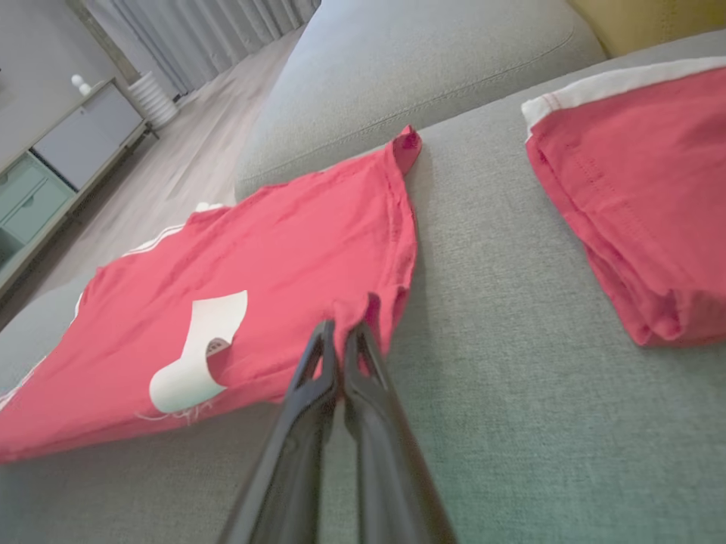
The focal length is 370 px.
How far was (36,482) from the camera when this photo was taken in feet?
0.814

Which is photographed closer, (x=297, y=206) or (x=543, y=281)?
(x=543, y=281)

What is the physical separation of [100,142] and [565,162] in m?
2.881

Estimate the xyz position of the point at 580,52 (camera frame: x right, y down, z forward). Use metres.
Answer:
(0.248, -0.251, 0.454)

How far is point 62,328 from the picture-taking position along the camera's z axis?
414mm

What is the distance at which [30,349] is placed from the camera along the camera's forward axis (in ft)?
1.377

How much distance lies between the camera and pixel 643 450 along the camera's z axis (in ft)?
0.435

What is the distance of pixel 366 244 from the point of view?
236mm

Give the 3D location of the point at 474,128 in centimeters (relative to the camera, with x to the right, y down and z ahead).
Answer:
(9.2, -11.9, 32.6)

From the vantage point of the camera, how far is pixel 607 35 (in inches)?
18.27

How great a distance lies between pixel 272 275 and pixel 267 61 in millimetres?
3078

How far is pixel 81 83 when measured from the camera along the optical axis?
98.32 inches

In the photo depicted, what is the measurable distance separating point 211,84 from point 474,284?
3.819 meters

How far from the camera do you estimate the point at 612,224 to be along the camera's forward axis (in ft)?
0.579

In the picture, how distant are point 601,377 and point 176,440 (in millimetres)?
229

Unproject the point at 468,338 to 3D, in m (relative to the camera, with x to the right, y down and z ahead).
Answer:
(0.052, 0.033, 0.186)

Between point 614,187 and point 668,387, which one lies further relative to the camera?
point 614,187

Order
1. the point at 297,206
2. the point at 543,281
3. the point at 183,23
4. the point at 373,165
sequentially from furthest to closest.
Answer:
1. the point at 183,23
2. the point at 297,206
3. the point at 373,165
4. the point at 543,281

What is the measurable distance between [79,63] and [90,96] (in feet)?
2.038

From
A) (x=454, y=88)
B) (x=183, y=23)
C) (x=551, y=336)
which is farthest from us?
(x=183, y=23)

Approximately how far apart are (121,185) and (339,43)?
2309 mm

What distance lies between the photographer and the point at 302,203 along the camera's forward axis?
0.342m

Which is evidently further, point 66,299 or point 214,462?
point 66,299
